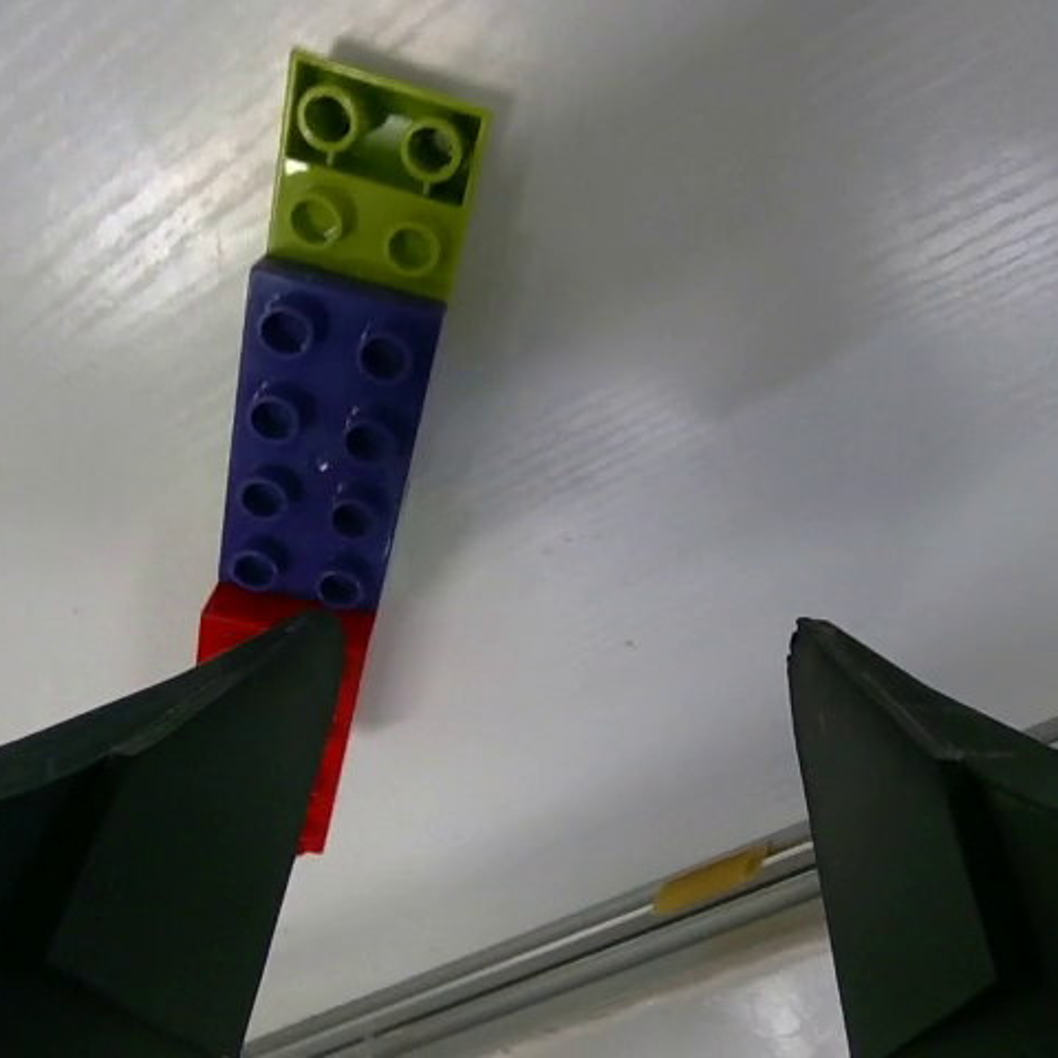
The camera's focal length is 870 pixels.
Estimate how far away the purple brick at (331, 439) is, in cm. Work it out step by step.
Actual size: about 3.1 cm
Endpoints: (235, 418), (411, 457)
Apparent size = sqrt((411 - 235)^2 + (457 - 418)^2) = 180 px
Depth = focal length * actual size / apparent size = 870 * 3.1 / 180 = 15.0 cm
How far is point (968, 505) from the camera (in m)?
0.199
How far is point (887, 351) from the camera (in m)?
0.178
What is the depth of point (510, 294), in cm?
16.9
